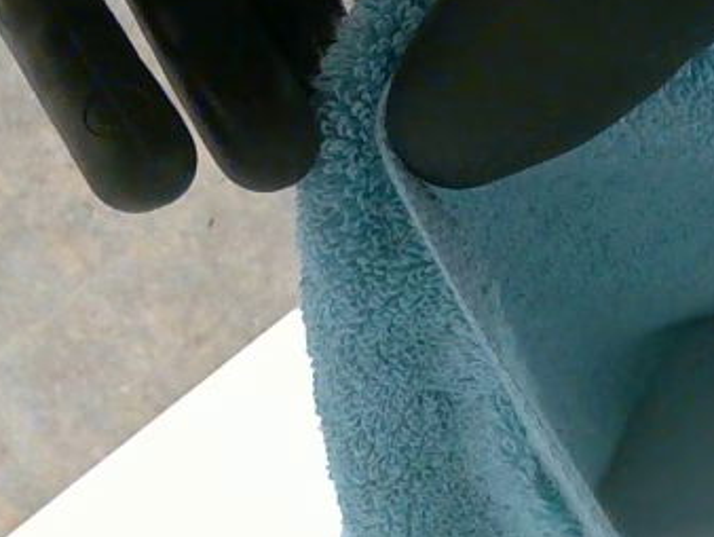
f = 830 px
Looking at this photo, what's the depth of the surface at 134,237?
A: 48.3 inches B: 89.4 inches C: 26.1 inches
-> C
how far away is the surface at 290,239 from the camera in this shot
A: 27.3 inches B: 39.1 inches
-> A
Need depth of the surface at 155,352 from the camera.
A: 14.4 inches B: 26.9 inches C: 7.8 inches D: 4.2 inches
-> B
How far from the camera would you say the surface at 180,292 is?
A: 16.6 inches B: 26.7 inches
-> B
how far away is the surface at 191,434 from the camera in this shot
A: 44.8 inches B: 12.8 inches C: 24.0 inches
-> C
